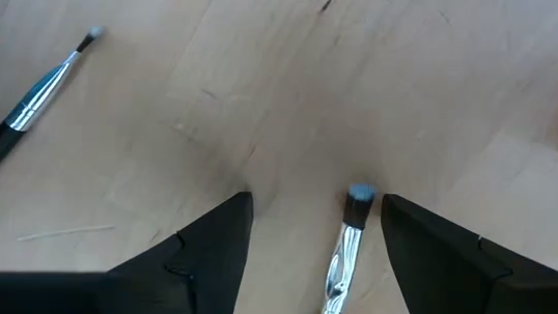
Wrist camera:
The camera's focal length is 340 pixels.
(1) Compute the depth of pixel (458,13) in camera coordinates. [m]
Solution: about 0.089 m
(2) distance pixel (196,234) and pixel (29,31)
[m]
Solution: about 0.073 m
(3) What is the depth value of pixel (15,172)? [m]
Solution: about 0.102 m
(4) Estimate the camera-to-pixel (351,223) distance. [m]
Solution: about 0.106 m
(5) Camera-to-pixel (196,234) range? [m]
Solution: about 0.074 m
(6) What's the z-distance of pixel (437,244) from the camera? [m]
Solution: about 0.073 m
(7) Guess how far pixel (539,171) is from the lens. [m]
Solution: about 0.102 m
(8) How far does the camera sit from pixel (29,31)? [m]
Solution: about 0.090 m
